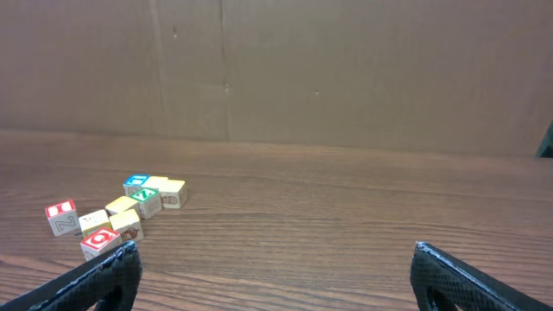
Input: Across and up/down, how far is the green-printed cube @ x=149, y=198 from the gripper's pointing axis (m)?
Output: left 0.177 / down 0.148
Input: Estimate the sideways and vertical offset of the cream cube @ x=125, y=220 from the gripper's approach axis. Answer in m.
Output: left 0.186 / down 0.148
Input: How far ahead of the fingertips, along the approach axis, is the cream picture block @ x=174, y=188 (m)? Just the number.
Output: 0.282
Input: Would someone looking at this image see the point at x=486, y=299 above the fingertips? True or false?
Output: False.
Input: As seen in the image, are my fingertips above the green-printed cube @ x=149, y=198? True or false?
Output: False.
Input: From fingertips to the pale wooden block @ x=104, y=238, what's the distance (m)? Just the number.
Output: 0.300
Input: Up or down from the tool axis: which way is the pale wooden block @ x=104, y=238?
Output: down
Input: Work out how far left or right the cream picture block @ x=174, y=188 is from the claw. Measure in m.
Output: left 0.149
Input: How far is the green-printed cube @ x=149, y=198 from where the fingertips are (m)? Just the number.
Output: 0.346
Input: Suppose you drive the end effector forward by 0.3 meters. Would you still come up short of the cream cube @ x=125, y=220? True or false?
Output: False.
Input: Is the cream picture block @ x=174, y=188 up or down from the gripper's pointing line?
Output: down
